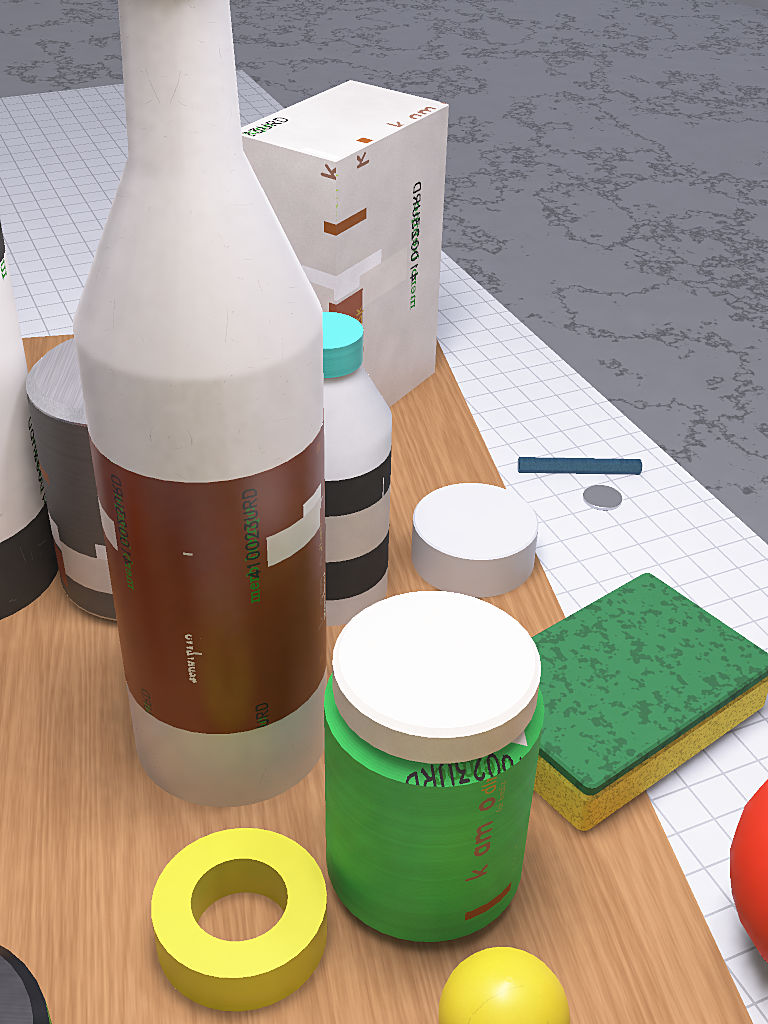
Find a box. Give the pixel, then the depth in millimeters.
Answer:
[364, 215], 587 millimeters

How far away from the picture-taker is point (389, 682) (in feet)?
1.191

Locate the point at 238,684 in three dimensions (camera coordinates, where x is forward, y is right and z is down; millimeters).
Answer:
(417, -50, 59)

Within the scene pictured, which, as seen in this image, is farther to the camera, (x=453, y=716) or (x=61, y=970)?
(x=61, y=970)

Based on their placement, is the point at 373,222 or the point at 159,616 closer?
the point at 159,616

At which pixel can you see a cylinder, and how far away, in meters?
(474, 539), 0.549 meters

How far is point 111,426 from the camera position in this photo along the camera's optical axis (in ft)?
1.190

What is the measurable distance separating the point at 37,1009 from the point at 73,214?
654 mm

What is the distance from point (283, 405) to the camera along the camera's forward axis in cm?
36.1

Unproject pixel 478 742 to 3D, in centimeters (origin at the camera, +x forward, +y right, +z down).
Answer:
(35.3, 2.7, 6.7)

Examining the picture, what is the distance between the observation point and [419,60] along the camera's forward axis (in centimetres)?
324.6

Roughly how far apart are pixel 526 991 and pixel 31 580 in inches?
11.49

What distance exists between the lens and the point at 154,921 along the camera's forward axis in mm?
394

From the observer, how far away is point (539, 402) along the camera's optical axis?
691 millimetres

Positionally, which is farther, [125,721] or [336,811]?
[125,721]

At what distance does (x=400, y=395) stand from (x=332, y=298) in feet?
0.343

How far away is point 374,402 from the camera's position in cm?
49.0

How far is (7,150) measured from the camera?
981mm

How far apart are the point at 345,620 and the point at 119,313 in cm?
22.6
